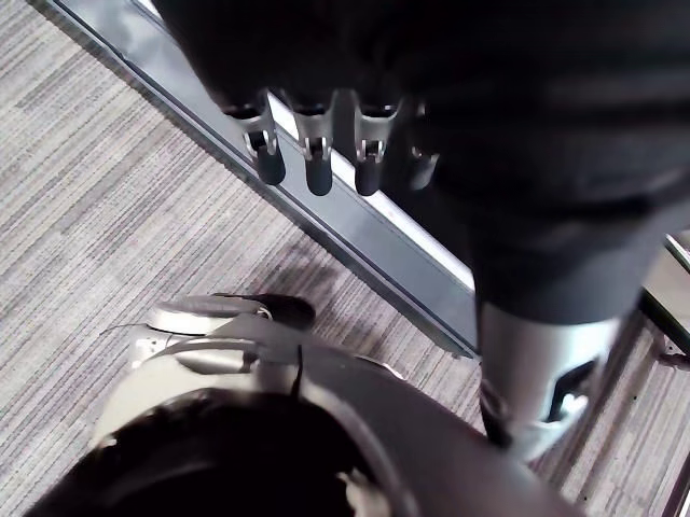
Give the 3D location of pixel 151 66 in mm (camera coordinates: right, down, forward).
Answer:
(-269, -266, 434)

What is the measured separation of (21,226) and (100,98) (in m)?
0.235

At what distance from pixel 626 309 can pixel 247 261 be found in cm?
54.1

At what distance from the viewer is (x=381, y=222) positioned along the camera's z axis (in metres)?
0.466

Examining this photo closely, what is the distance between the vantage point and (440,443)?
0.311 feet

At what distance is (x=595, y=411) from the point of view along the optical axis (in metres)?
0.667

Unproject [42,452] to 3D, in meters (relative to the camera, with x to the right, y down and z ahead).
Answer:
(-0.443, 0.264, 0.458)

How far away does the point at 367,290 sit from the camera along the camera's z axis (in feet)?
1.955

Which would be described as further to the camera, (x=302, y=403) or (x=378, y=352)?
(x=378, y=352)

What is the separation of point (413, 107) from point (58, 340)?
0.625 meters

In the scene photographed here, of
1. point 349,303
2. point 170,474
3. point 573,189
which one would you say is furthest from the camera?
point 349,303

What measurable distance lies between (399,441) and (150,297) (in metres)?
0.535

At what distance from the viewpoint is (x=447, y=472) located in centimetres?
8.6

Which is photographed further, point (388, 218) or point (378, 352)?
point (378, 352)

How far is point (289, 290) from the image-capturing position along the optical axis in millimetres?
563

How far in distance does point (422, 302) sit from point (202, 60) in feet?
1.371

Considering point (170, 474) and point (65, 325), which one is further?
point (65, 325)

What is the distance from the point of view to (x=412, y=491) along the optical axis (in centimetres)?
8.1

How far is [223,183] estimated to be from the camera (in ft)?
1.841

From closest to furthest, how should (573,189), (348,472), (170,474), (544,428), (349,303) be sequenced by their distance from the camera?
(573,189)
(544,428)
(348,472)
(170,474)
(349,303)

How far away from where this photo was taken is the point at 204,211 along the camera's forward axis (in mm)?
548

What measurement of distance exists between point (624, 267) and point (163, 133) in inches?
25.68

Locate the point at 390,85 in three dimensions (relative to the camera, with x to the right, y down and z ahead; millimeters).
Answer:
(7, -37, 67)
